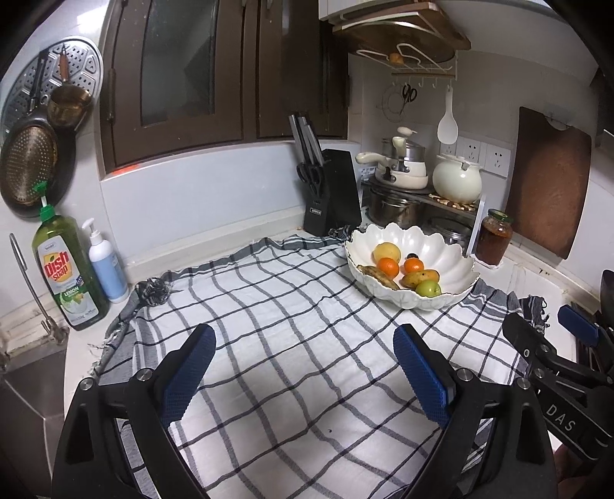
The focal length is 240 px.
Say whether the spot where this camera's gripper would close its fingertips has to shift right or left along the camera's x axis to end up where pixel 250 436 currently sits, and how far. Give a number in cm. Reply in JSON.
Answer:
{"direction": "left", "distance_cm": 6.2}

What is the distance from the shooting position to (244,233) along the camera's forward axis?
601 mm

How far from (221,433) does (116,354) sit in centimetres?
23.5

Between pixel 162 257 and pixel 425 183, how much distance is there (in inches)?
30.25

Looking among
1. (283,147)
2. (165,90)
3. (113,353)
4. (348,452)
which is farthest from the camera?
(283,147)

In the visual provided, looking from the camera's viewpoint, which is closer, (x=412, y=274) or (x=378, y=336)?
(x=378, y=336)

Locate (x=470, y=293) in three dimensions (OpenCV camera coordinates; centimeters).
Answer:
(36.4, 7.1, 42.4)

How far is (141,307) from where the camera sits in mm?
371

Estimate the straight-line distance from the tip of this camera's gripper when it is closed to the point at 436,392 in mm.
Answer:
82

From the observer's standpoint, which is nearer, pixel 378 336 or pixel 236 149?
pixel 378 336

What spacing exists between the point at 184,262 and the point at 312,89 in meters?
0.649

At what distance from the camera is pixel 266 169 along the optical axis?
579 millimetres

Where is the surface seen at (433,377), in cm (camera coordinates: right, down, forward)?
(4.6, 4.2, 6.8)

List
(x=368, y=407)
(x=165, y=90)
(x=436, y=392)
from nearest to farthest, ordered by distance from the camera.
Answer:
(x=436, y=392), (x=368, y=407), (x=165, y=90)

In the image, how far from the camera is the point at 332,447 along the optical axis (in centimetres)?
20.2

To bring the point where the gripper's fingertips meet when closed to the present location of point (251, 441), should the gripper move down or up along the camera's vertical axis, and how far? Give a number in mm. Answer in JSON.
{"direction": "down", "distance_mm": 171}

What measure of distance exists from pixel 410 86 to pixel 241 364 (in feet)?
2.837

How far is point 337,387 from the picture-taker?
10.83 inches

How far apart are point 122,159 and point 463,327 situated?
0.799 meters

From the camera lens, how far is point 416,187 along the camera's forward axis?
638mm

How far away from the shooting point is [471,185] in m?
0.517

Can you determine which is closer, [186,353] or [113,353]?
[186,353]

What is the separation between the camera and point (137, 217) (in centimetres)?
42.3

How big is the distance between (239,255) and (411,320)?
15.82 inches

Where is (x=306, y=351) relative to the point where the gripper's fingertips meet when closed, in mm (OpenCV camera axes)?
(3, 98, 198)

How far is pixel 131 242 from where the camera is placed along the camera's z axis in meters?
0.434

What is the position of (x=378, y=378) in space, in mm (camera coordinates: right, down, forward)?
(100, 161, 282)
